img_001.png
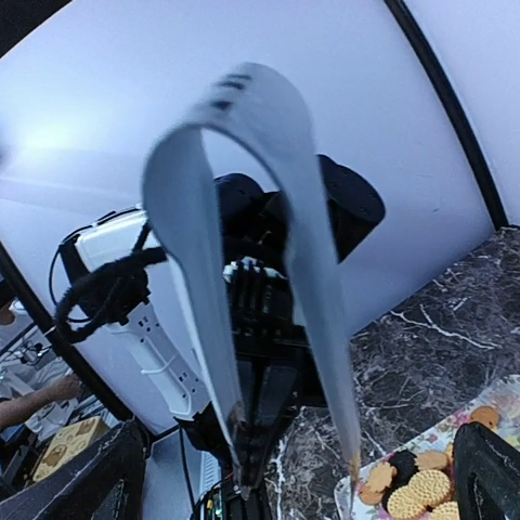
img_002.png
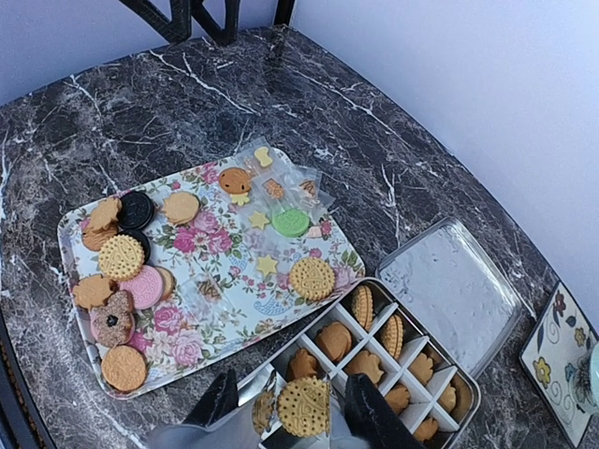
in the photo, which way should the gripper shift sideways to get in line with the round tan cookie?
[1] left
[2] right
[1] left
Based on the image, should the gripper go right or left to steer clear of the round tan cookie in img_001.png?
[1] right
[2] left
[2] left
